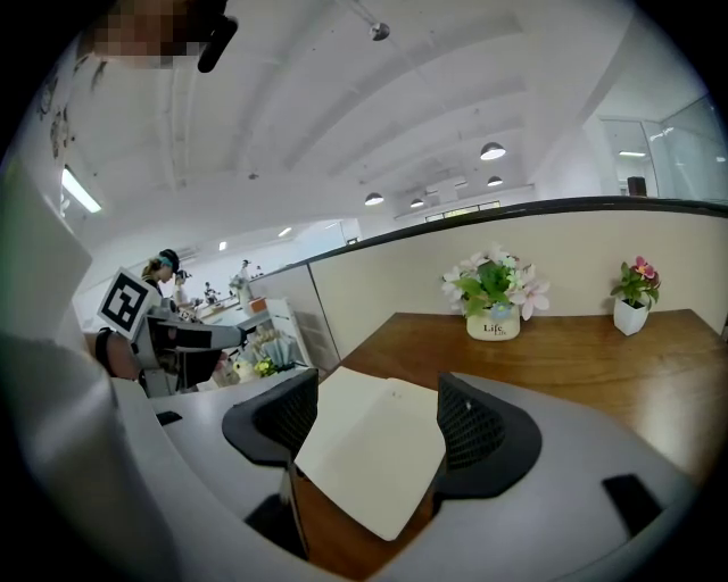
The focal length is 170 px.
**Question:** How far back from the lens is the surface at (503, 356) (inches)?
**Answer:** 10.8 inches.

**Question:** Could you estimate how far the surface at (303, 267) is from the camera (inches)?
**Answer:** 36.9 inches.

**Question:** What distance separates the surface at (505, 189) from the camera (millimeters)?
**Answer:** 3821 millimeters.

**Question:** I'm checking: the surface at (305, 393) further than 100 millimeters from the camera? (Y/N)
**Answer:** N.

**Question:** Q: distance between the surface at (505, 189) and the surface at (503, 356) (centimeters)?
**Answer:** 590.1 centimeters.

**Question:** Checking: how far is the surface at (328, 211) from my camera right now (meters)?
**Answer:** 4.423 meters.

